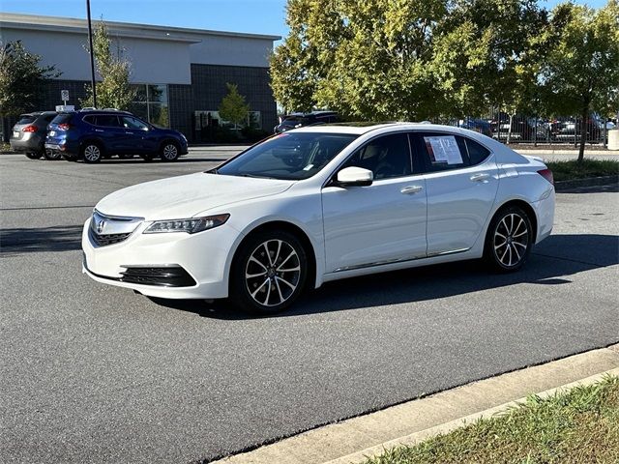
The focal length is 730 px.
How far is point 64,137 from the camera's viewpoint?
73.0 ft

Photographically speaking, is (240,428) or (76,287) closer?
(240,428)

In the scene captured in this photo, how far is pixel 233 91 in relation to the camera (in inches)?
1997

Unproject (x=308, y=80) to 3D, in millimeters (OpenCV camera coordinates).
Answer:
(-39, -4054, 19453)

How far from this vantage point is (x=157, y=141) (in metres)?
23.8

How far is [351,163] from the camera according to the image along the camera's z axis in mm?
6363

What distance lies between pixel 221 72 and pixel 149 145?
30.4m

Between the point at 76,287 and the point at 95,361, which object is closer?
the point at 95,361

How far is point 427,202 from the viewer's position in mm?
6625

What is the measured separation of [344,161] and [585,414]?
3191 millimetres

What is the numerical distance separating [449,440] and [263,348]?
1836 millimetres

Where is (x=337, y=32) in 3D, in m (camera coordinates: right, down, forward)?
(0.62, -4.49, 16.31)

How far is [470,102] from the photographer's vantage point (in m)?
14.3

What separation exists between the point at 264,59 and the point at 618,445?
175ft

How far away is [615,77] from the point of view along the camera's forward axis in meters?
15.9

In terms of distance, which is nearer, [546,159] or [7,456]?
[7,456]

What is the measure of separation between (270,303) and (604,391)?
2648 mm

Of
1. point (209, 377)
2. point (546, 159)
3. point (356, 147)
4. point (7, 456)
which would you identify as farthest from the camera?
point (546, 159)

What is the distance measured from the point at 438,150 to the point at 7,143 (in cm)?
3406

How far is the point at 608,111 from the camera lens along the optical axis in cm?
1639

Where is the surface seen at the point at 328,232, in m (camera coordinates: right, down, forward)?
(0.16, 0.00, 5.99)

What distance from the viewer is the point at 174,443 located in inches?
141

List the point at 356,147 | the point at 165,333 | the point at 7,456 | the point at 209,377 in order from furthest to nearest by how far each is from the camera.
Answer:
1. the point at 356,147
2. the point at 165,333
3. the point at 209,377
4. the point at 7,456
